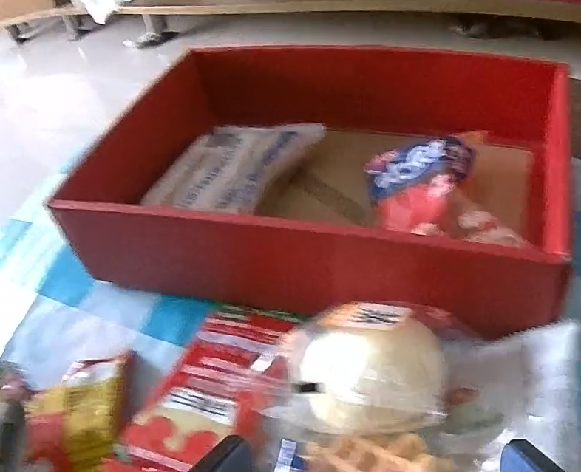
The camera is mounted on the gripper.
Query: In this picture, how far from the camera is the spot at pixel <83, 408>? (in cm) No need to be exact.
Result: Around 25 cm
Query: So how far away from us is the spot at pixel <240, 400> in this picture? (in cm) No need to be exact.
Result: Around 23 cm
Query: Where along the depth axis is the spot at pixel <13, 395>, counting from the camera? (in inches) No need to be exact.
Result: Around 11 in
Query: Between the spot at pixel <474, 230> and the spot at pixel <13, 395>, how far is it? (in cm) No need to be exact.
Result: Around 27 cm
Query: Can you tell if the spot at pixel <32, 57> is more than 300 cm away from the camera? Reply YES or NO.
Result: NO
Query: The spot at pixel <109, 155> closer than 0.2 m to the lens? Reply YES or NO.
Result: NO
